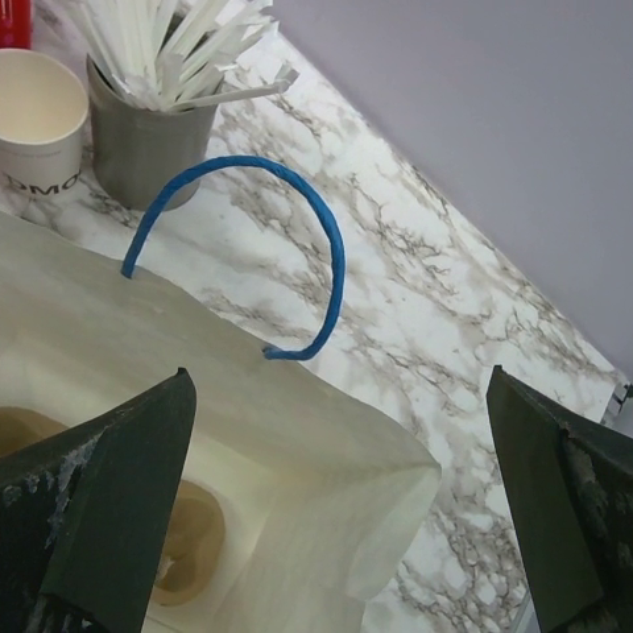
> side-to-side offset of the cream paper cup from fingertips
272 millimetres left.
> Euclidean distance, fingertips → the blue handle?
136 millimetres.
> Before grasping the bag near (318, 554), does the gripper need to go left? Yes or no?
Yes.
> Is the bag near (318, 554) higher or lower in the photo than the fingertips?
Lower.
